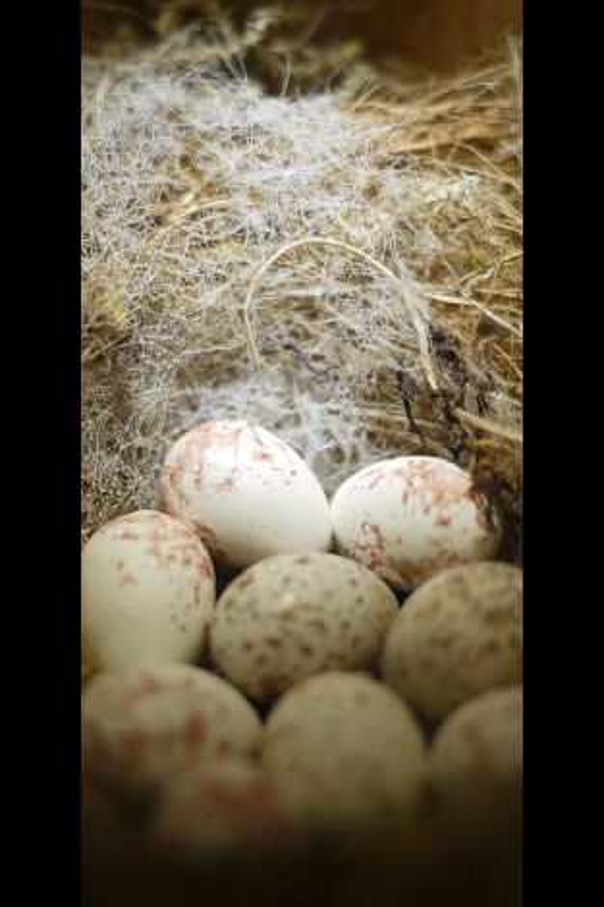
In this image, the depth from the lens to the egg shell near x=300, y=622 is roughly 11.8 cm.
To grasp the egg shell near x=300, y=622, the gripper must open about 1.0 cm.
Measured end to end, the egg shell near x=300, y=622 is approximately 1.6 cm.
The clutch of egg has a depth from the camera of 11.7 cm.
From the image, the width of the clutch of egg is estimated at 3.7 cm.
